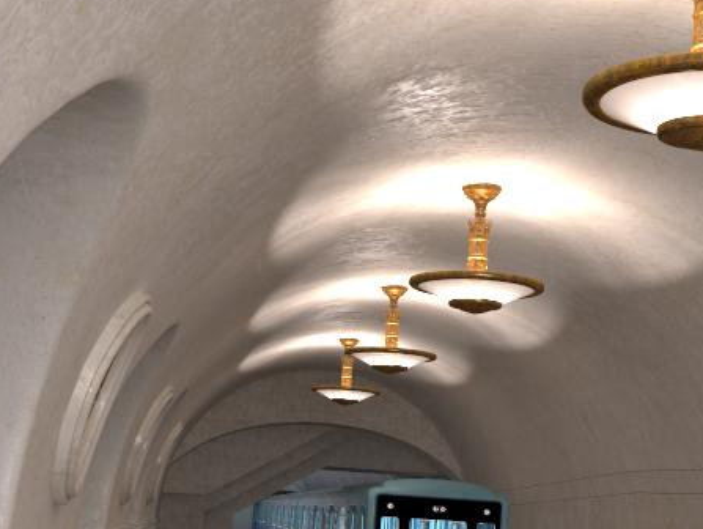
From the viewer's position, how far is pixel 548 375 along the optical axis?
16.2 m

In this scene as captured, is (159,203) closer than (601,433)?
Yes

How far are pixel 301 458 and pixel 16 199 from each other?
2098cm

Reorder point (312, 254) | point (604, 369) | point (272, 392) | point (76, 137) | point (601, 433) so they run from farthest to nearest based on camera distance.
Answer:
point (272, 392) > point (601, 433) > point (604, 369) > point (312, 254) > point (76, 137)

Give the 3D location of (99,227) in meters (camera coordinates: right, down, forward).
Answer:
(-0.99, -0.14, 5.50)

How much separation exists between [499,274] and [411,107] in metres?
2.21

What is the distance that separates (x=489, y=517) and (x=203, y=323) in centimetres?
996

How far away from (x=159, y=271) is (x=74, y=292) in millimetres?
2057

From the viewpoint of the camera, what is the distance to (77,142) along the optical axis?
16.8 feet

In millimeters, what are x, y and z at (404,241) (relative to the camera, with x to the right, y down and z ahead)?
(483, -199, 12692)

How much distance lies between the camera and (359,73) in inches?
272

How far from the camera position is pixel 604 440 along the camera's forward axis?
15.6 metres

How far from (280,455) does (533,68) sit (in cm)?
1858

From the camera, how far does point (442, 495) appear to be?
2084 centimetres

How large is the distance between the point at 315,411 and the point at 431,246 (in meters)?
12.0

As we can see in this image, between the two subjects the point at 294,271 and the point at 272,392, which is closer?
the point at 294,271

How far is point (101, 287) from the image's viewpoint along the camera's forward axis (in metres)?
6.27

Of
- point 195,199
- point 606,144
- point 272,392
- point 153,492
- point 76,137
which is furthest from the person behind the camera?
point 272,392

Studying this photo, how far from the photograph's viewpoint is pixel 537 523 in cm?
1967

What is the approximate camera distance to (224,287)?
11.0 metres

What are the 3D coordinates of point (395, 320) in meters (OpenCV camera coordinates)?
(0.48, 0.61, 15.18)

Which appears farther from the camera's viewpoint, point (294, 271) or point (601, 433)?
point (601, 433)

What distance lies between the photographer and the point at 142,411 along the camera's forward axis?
12147mm
